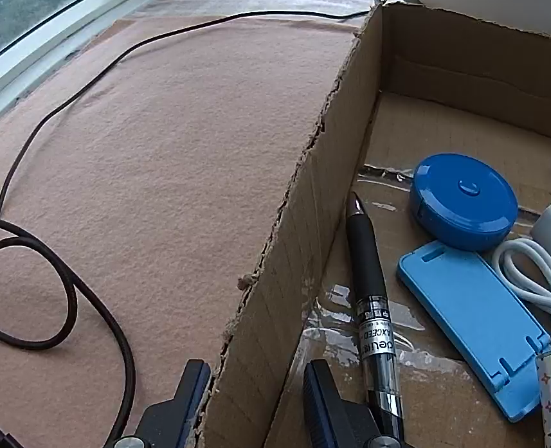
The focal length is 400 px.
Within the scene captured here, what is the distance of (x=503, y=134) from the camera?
207mm

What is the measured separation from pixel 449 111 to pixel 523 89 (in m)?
0.052

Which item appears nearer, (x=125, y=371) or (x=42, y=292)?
(x=125, y=371)

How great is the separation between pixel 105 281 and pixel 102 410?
5.8cm

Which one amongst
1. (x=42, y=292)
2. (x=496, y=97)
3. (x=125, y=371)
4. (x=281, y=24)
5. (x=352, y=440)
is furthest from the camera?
(x=281, y=24)

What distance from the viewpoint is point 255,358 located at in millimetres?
91

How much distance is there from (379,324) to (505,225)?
7.1 centimetres

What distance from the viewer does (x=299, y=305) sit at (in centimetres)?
12.4

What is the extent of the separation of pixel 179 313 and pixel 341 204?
0.263 ft

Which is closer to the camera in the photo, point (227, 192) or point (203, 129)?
point (227, 192)

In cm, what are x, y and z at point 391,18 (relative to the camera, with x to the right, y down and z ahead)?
(6.8, -12.1, 20.2)

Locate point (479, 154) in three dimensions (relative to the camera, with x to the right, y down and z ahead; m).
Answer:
(0.111, -0.040, 0.195)

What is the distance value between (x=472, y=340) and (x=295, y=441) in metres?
0.071

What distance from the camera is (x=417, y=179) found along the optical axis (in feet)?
0.527

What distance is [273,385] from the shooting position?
0.362ft

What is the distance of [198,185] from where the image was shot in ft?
0.641

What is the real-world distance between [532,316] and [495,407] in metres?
0.040

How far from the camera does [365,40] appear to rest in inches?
6.71

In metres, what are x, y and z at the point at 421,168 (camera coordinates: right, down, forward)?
(0.064, -0.026, 0.165)

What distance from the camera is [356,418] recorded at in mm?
88

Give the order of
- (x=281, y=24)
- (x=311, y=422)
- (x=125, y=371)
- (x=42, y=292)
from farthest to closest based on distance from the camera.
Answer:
(x=281, y=24)
(x=42, y=292)
(x=125, y=371)
(x=311, y=422)

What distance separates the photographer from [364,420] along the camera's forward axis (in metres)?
0.086
